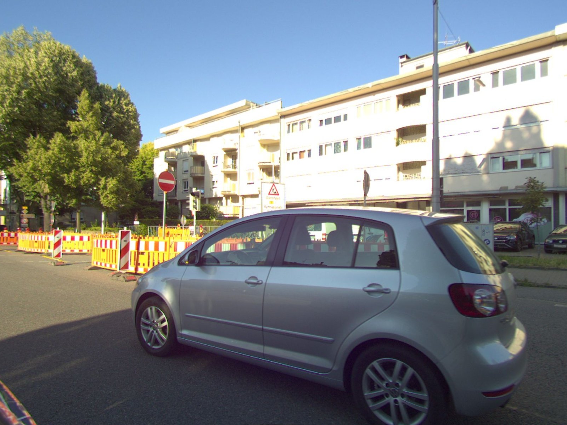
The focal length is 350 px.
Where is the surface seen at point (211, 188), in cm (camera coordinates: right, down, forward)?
(-910, -296, 4456)

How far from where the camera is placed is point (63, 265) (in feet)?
42.1

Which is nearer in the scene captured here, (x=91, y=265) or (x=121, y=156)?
(x=91, y=265)

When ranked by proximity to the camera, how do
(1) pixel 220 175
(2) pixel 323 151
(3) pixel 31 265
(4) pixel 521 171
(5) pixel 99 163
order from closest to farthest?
(3) pixel 31 265
(4) pixel 521 171
(5) pixel 99 163
(2) pixel 323 151
(1) pixel 220 175

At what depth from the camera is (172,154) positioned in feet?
163

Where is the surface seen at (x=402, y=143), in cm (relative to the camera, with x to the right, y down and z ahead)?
(978, -557, 2945)

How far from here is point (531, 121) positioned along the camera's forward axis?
22.9m

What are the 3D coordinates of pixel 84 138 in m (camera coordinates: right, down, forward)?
(-16.15, -5.85, 28.22)

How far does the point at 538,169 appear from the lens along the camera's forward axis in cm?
2258

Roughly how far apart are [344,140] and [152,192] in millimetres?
37594

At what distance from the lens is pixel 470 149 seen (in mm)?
25078

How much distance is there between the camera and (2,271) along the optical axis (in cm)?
1105

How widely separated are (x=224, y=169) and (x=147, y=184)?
21.2 meters

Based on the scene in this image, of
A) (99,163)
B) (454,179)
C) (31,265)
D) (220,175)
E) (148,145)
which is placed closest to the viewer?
(31,265)

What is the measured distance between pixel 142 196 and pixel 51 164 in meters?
27.9

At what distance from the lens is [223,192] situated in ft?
134

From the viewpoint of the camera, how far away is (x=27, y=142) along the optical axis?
1120 inches

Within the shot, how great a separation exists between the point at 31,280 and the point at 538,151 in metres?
26.9

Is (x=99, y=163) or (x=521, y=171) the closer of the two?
(x=521, y=171)

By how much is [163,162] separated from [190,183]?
26.1ft

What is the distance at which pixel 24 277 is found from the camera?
964 cm

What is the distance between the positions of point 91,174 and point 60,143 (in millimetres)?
2870

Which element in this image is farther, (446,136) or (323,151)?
(323,151)
